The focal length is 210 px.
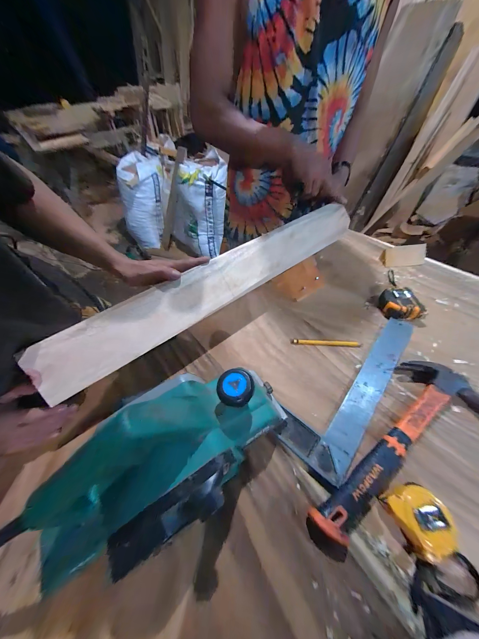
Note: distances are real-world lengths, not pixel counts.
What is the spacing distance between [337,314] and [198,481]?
1.366ft

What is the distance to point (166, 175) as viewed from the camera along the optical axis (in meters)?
2.089

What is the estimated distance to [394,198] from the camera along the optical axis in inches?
75.79

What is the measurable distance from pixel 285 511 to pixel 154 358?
0.334 metres

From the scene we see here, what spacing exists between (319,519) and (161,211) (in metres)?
2.498

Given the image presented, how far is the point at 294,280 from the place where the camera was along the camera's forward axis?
51.3cm

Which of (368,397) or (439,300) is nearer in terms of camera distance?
(368,397)

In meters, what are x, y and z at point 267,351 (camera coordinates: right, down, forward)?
(0.058, 0.065, 0.427)

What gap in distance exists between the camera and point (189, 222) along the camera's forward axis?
6.353 ft

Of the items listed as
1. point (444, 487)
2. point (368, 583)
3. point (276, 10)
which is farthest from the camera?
point (276, 10)

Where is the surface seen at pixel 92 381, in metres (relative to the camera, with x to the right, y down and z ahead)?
(-0.237, 0.100, 0.334)

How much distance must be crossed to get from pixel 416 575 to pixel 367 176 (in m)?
2.659

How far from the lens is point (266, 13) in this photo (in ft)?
1.450

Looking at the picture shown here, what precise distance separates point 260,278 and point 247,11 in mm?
576

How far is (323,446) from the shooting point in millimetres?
306

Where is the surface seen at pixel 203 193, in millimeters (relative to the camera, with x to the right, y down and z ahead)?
(-285, -1001, 1658)

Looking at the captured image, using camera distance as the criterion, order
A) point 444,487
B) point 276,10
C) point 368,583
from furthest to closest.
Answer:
point 276,10 → point 444,487 → point 368,583

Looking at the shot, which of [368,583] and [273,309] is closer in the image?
[368,583]

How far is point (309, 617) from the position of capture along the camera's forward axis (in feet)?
0.720

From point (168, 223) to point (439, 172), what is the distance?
8.031 feet

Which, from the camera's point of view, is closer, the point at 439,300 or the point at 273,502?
the point at 273,502

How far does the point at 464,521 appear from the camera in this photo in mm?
256

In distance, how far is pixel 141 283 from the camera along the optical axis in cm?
39.6
